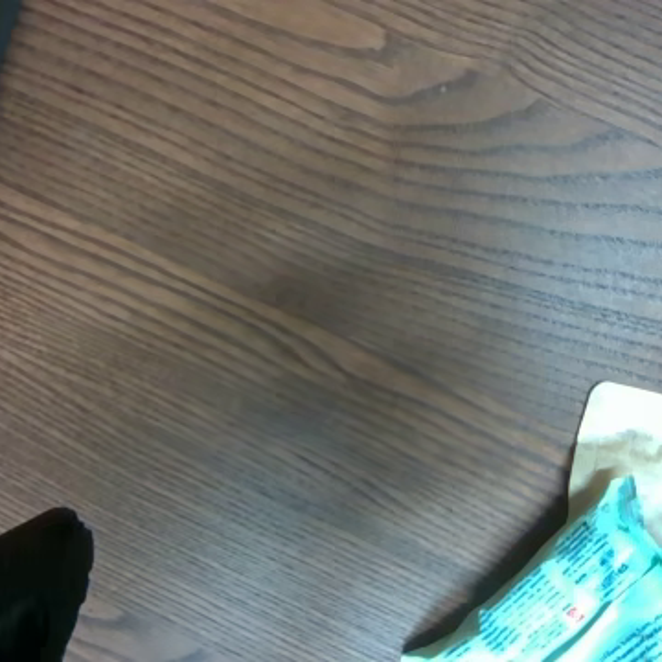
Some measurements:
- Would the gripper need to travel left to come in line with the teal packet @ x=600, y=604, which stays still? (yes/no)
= no
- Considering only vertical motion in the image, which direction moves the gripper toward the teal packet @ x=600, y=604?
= down
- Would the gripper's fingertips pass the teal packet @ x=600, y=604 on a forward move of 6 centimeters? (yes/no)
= no
